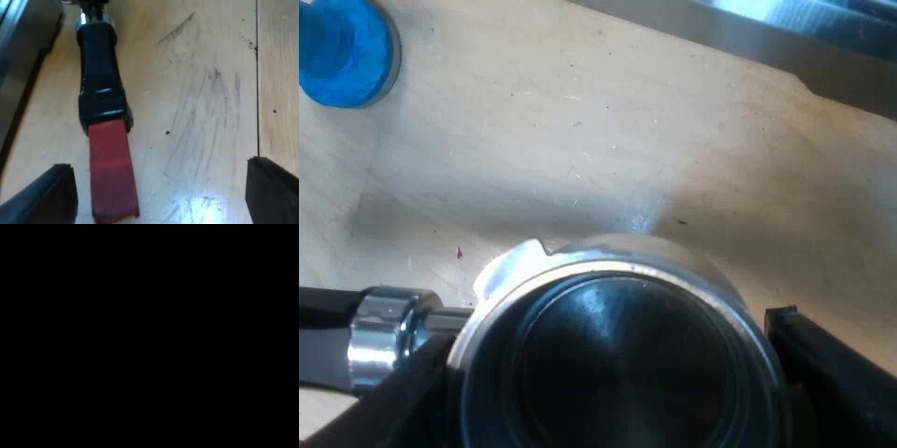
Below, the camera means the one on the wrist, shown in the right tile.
1. What is the direct line distance between the metal basket located at <617, 374> and the spot at pixel <427, 416>?
roughly 4.2 cm
2. Please report the distance between the lens and the metal basket located at <617, 374>.
roughly 11.7 cm
3. What distance separates the spot at pixel <425, 200> from the spot at pixel <704, 38>?
roughly 14.2 cm
4. Depth reading at the spot at pixel <539, 67>?
roughly 24.8 cm
